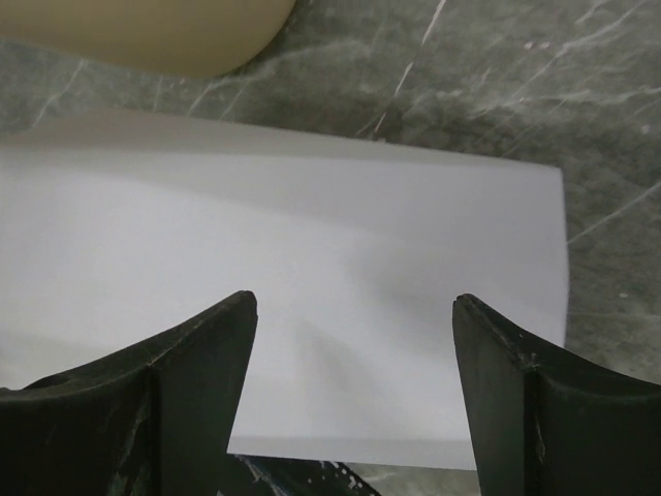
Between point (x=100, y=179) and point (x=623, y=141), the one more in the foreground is point (x=100, y=179).
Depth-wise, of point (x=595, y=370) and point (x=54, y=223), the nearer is point (x=595, y=370).
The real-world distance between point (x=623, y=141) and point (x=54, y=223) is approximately 33 centimeters.
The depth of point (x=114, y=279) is 22 centimeters.
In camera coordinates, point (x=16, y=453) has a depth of 6 centimeters.
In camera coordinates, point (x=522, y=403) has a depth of 8 centimeters.
